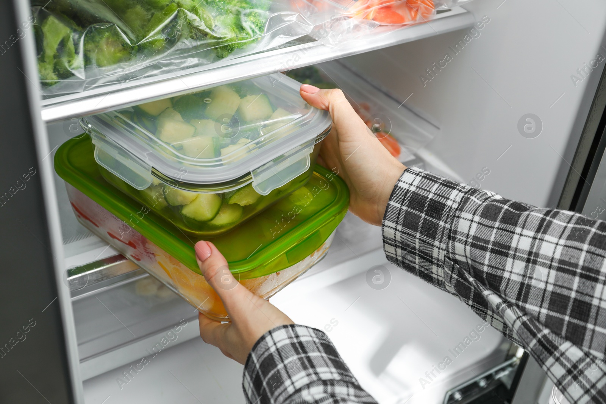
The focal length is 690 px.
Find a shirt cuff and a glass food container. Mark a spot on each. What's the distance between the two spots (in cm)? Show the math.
Shirt cuff: at (421, 224), depth ≈ 57.1 cm
Glass food container: at (241, 246), depth ≈ 52.5 cm
Difference across the image ≈ 14.6 cm
Depth difference = 57.1 − 52.5 = 4.6 cm
Straight-line distance = √(difference across the image² + depth difference²) = √(14.6² + 4.6²) = 15.3 cm
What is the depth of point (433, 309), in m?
0.768
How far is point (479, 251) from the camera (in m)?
0.537
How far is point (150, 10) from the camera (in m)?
0.468
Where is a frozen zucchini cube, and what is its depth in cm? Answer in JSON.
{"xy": [203, 207], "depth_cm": 49.0}
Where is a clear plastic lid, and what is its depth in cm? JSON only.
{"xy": [213, 137], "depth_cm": 49.3}
